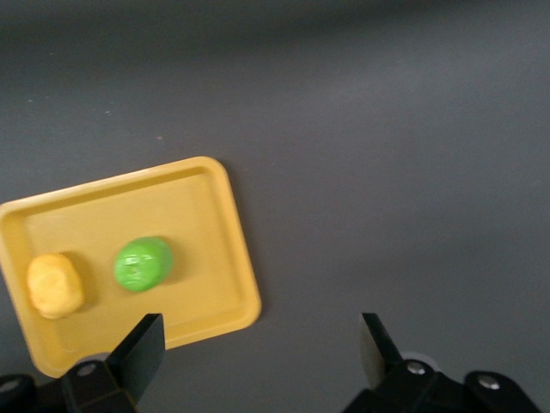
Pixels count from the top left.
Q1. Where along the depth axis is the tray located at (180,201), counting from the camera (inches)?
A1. around 19.7 in

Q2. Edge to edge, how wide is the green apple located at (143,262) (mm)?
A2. around 81 mm

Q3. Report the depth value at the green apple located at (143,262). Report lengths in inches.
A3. around 17.3 in

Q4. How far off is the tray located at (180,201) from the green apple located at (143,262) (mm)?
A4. around 107 mm

